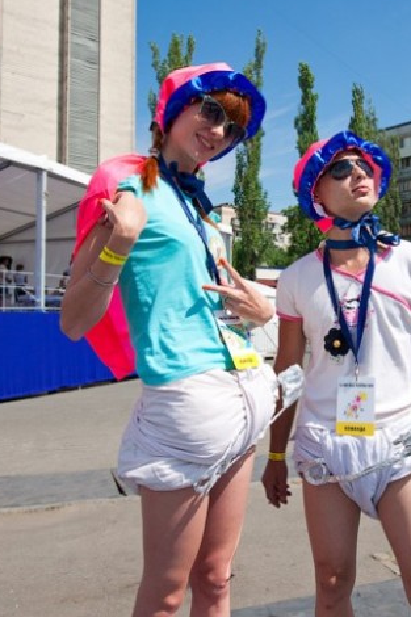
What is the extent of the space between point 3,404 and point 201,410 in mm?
11564

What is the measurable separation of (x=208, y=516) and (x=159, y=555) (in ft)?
0.58

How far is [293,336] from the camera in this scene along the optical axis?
2017 mm

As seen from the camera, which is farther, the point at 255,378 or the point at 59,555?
the point at 59,555

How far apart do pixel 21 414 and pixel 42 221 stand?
5.51 meters

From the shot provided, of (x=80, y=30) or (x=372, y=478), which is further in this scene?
(x=80, y=30)

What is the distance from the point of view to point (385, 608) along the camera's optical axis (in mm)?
2861

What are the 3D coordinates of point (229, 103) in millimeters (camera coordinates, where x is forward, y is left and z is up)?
(1798, -73, 585)

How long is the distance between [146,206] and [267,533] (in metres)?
3.26

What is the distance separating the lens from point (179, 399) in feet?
5.13

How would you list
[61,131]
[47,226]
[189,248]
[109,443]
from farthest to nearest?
[61,131]
[47,226]
[109,443]
[189,248]

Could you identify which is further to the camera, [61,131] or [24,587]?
[61,131]

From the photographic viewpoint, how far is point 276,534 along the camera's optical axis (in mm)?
4214

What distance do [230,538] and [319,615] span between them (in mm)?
423

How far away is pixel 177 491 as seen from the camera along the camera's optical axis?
62.1 inches

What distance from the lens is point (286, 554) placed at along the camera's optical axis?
3834mm

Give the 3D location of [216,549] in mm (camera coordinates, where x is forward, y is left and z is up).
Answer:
(1697, -33, -661)

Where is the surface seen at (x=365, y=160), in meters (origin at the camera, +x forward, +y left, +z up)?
(2.04, -0.54, 0.49)

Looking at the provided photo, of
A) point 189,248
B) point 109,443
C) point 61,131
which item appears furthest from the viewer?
point 61,131

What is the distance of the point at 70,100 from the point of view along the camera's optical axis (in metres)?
44.9

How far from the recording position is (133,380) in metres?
16.9

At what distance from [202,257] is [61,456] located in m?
5.95

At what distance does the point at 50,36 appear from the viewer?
45.5 m
